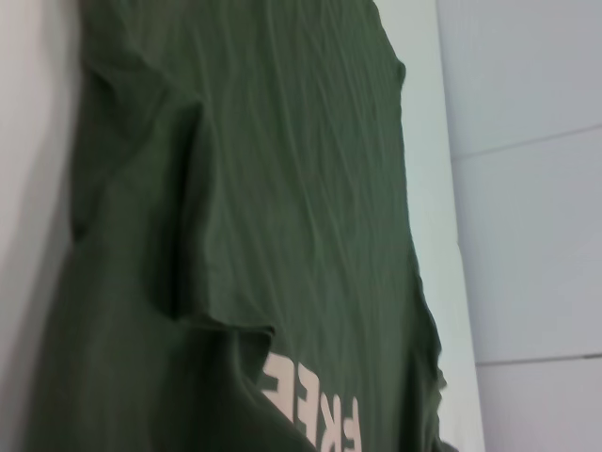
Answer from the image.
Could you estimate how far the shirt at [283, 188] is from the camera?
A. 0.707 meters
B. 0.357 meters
B
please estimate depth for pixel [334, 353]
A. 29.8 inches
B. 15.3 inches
B
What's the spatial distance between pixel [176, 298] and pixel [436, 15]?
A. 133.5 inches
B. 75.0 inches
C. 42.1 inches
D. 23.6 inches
C
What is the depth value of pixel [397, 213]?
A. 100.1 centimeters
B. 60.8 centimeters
B
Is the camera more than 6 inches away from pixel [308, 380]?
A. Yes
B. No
A
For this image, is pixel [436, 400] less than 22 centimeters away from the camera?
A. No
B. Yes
A
